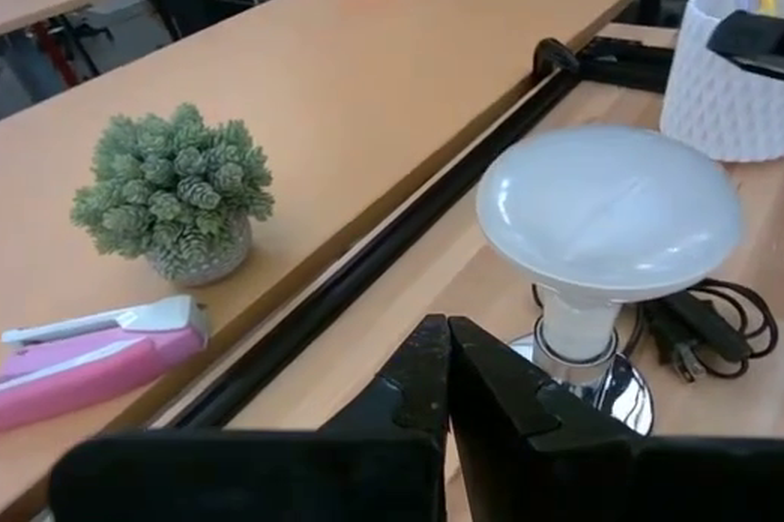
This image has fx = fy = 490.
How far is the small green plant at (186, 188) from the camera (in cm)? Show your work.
Physical span ≈ 13.5 cm
Opposite edges: (93, 165), (271, 209)
Span in the image = √((271 − 93)² + (209 − 165)²) = 183 px
Depth = focal length × physical span ÷ span in the image = 490 × 13.5 ÷ 183 = 36.1 cm
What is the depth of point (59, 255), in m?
0.492
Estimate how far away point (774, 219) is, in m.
0.377
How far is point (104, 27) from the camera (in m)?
3.339
